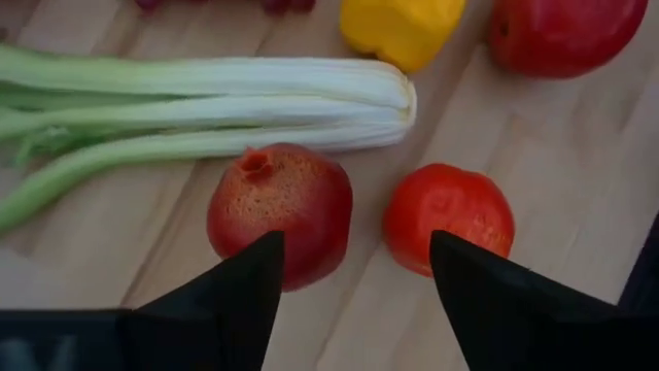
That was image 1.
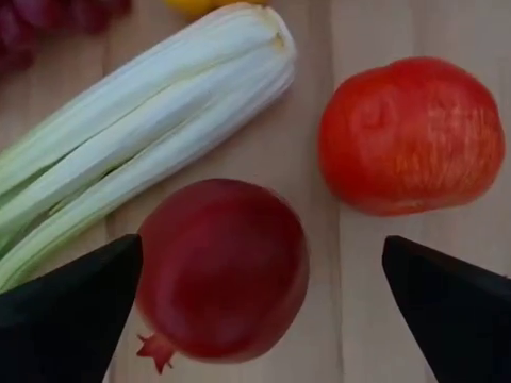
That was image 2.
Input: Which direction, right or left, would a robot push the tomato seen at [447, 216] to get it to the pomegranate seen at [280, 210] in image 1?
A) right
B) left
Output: B
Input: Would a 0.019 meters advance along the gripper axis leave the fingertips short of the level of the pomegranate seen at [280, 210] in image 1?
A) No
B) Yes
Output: B
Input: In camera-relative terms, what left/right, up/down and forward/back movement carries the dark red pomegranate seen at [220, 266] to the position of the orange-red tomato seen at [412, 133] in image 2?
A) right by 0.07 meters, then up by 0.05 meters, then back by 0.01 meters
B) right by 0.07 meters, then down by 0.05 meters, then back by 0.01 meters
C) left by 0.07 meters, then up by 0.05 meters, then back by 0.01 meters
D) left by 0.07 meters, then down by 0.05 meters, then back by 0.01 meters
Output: A
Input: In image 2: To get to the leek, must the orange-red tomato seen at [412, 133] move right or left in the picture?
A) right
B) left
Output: B
